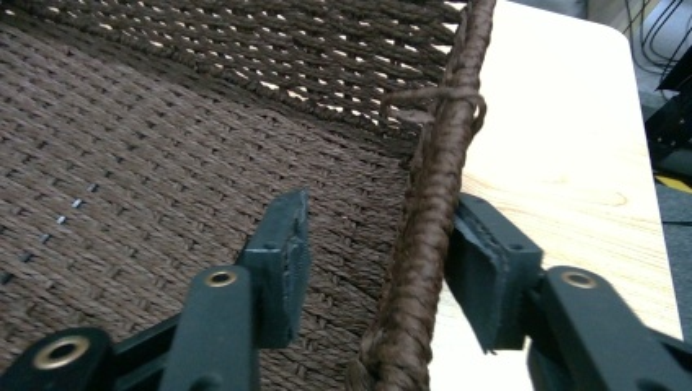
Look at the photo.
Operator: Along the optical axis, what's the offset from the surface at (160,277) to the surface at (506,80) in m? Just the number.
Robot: 0.129
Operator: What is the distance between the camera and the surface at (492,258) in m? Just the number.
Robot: 0.074
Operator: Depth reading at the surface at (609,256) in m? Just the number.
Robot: 0.222
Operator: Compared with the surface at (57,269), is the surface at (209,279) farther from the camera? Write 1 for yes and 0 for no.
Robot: 0
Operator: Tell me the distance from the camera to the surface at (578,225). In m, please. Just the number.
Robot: 0.233
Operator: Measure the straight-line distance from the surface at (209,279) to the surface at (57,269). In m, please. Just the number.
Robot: 0.169
